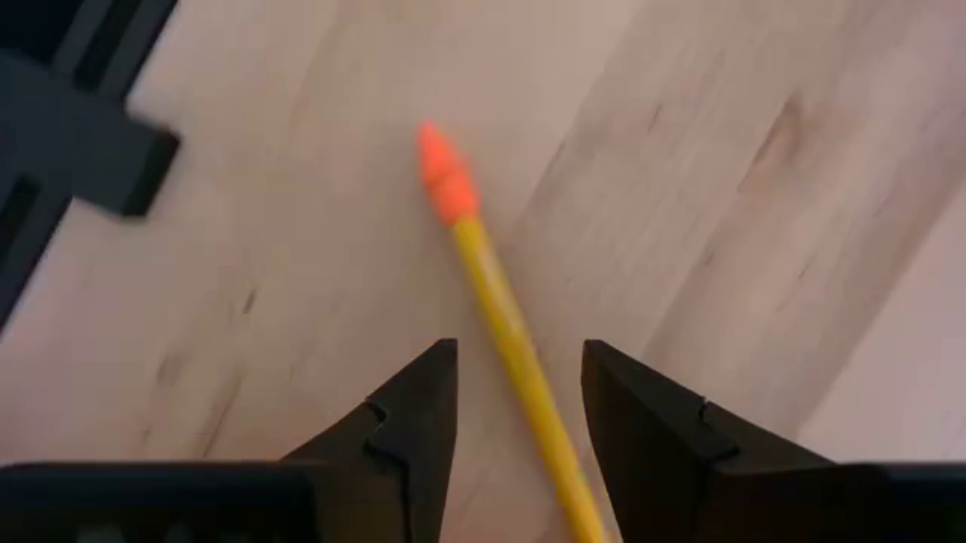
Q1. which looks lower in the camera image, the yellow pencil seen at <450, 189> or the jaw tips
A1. The jaw tips are lower in the camera image.

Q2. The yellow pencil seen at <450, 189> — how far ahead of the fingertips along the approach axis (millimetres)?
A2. The yellow pencil seen at <450, 189>: 26 mm.

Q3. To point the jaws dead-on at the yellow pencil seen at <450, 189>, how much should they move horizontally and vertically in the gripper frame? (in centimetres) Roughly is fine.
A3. The sideways and vertical offset from the gripper's axis to the yellow pencil seen at <450, 189> is 2 cm to the left and 3 cm up.

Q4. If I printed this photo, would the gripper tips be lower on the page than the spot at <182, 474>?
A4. No.

